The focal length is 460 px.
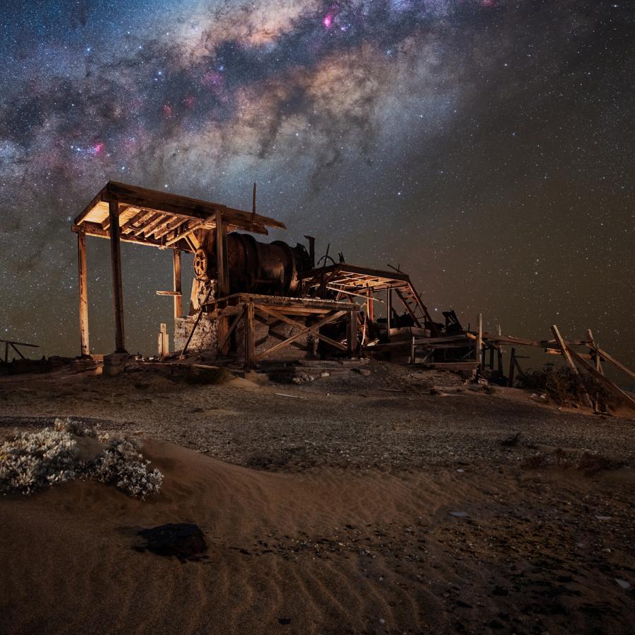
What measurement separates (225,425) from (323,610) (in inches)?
261

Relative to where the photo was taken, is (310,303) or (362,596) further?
(310,303)

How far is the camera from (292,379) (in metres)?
15.9

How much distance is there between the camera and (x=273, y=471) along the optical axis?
19.6 ft

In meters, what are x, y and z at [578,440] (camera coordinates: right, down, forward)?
(4.79, 2.25, 9.28)

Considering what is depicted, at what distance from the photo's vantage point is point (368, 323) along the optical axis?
25.3m

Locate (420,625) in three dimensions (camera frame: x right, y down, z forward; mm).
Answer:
(557, 1694, 2782)

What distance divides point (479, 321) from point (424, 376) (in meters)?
2.92

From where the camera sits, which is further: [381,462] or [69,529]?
[381,462]

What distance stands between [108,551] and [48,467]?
1416mm

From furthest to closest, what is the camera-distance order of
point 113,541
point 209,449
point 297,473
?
point 209,449 > point 297,473 > point 113,541

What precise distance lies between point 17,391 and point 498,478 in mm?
12258

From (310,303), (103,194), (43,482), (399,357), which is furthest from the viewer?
(399,357)

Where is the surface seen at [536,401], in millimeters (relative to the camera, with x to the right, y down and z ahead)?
(7212, 2731, 16460)

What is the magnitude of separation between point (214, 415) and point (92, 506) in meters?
6.57

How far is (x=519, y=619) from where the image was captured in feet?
9.43

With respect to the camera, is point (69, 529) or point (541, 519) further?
point (541, 519)

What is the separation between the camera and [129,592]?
2785 mm

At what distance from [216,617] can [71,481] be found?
217cm

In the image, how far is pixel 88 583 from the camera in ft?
9.13

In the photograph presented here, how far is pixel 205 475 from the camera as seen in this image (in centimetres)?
501

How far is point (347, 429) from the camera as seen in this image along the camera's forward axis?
30.8 feet

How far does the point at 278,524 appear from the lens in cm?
419
